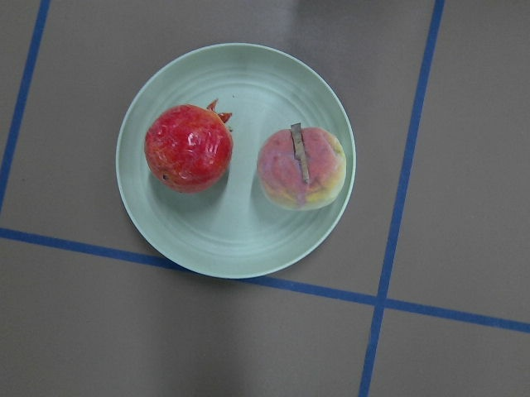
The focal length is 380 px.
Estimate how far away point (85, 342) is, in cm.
39.0
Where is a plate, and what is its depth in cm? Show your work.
Position in the image: (225, 231)
Opposite edges: (116, 160), (355, 160)
Size in the image = 355 − 116 = 239 px
Actual size ≈ 23.0 cm
Distance from the camera = focal length × actual size ÷ size in the image = 380 × 23.0 ÷ 239 = 36.6 cm
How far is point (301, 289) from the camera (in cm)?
39.5
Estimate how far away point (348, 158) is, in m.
0.374
